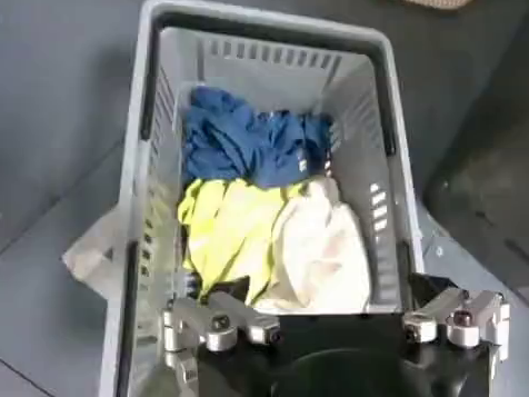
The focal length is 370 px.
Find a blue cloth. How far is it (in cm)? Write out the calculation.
Pixel: (243, 138)
Edge pixels: (184, 130), (330, 149)
Size in pixels = sqrt((330 - 184)^2 + (149 - 130)^2) = 147 px
Physical size ≈ 22.9 cm
Distance = focal length * physical size / size in pixels = 370 * 22.9 / 147 = 57.6 cm
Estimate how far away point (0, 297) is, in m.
0.488
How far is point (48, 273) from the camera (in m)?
0.512
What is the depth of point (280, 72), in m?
0.521
